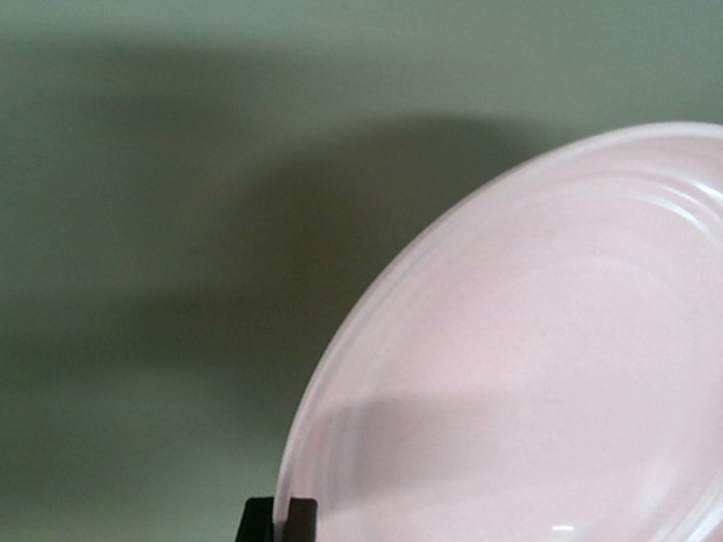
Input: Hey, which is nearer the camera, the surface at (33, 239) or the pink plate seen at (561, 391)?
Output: The pink plate seen at (561, 391).
